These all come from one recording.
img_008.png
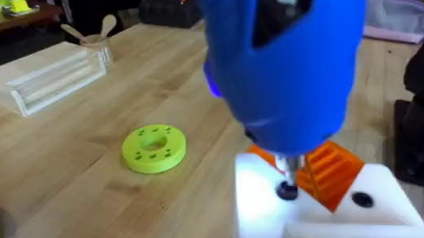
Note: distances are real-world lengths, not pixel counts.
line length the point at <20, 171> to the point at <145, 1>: 61.8 centimetres.
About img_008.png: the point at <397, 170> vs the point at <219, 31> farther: The point at <397, 170>.
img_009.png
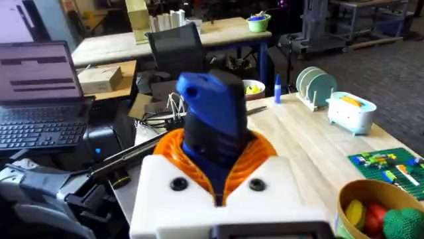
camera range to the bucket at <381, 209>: 44.4 centimetres.
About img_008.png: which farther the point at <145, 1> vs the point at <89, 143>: The point at <145, 1>.
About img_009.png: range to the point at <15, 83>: 98.8 centimetres.
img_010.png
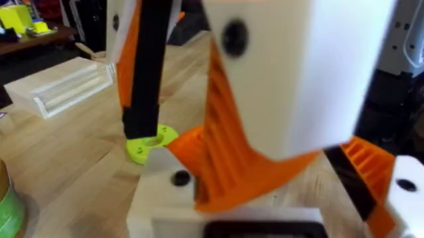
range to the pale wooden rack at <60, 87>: 51.9 centimetres.
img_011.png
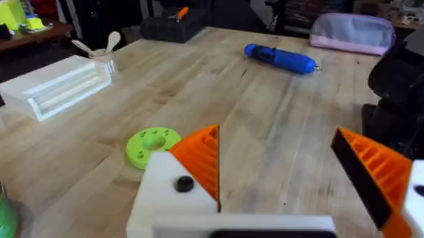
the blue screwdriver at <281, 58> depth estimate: 67.0 centimetres.
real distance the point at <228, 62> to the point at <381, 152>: 61.1 centimetres.
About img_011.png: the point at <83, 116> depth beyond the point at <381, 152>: 37.5 centimetres.
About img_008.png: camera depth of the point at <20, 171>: 40.6 centimetres.
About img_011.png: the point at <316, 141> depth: 44.2 centimetres.
